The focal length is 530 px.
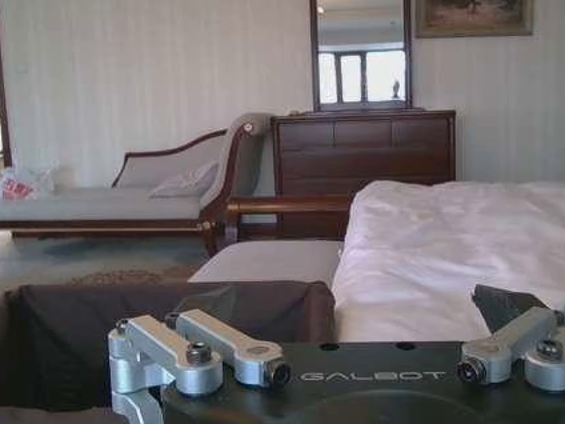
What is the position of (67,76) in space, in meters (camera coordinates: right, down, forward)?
(-1.593, -1.009, 3.978)

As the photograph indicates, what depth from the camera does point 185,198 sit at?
3269 millimetres

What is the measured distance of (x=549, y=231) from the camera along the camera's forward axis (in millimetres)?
1021

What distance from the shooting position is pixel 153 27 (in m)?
3.806

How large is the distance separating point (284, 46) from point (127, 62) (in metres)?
1.168

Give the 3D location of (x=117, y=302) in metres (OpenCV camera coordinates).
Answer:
(-0.219, 0.119, 0.733)

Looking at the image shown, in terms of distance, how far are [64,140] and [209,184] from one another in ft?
4.877

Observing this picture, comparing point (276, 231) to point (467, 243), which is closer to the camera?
point (467, 243)

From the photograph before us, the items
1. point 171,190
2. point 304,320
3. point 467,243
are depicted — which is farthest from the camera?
point 171,190

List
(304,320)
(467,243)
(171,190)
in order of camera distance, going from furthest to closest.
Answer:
1. (171,190)
2. (467,243)
3. (304,320)

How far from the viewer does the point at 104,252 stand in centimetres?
365.8

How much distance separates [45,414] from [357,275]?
19.69 inches

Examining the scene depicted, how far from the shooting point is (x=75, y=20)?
12.767 feet

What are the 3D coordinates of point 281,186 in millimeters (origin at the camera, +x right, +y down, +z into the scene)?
(-1, -169, 3381)

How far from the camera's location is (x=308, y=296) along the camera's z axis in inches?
26.72

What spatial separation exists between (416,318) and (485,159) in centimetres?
327.0

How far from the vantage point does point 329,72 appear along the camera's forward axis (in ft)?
11.915

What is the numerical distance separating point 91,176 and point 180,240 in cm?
89.4

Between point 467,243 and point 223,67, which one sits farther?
point 223,67

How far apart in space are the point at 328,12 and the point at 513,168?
1703mm

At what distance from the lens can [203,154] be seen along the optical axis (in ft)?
12.410

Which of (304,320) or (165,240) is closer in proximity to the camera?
(304,320)

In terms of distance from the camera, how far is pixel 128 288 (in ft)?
2.410
